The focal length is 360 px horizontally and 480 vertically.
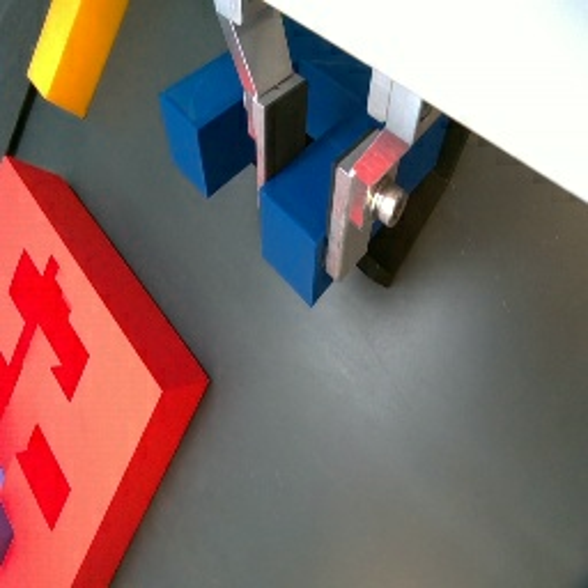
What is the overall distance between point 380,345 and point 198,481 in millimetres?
159

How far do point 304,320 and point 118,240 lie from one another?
0.187 metres

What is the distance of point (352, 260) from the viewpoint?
0.474 ft

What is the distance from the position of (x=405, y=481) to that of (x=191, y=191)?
220 mm

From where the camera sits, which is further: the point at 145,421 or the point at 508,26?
the point at 145,421

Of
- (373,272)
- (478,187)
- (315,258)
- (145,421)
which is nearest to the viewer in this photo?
(315,258)

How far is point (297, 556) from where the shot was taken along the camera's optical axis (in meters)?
0.239

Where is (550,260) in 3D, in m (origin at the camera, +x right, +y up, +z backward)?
(0.139, 0.014, -0.188)

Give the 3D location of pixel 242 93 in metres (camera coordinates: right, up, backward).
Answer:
(-0.023, 0.079, -0.184)

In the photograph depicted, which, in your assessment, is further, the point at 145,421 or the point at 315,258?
the point at 145,421

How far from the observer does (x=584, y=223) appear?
0.183 metres

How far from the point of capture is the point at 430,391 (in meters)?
0.210

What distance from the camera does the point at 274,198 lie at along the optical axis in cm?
15.2

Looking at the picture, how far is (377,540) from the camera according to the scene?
0.717ft

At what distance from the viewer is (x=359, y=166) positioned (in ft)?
0.391

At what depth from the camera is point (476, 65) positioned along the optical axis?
6.1 cm

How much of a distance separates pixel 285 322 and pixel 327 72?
12.1cm

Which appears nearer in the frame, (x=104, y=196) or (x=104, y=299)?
(x=104, y=299)

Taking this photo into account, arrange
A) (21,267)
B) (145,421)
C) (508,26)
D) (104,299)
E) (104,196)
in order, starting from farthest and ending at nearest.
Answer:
(104,196) → (21,267) → (104,299) → (145,421) → (508,26)

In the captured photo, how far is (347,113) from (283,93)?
0.066 metres

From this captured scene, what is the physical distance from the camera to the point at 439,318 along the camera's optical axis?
210 millimetres

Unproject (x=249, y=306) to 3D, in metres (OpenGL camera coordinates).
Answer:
(-0.028, -0.005, -0.262)

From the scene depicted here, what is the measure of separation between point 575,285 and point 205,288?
232 millimetres
